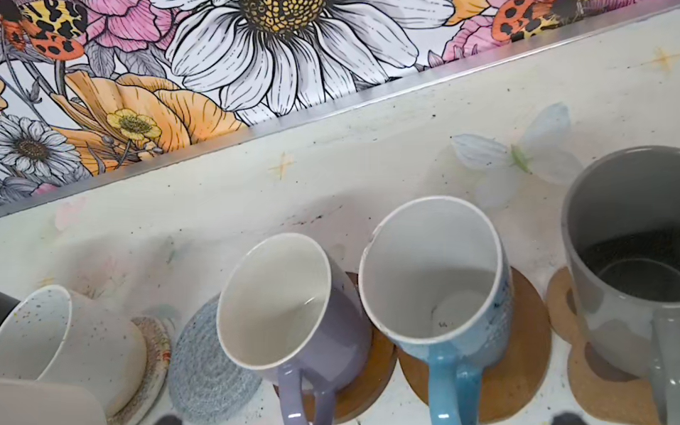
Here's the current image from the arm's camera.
Of point (598, 300) and the white mug at (65, 344), the one farther from the camera is the white mug at (65, 344).
Of point (622, 33) and point (151, 92), the one farther from the camera is point (151, 92).
Of the bare grey-blue coaster at (207, 372) and point (546, 203), the one farther from the camera is the bare grey-blue coaster at (207, 372).
Of point (403, 109) and point (326, 359), the one farther from the camera is point (403, 109).
The white mug at (65, 344) and the bare grey-blue coaster at (207, 372) sit about 11.2 centimeters from each other.
Seen from the camera, point (450, 385) lies at a depth of 24.6 centimeters.
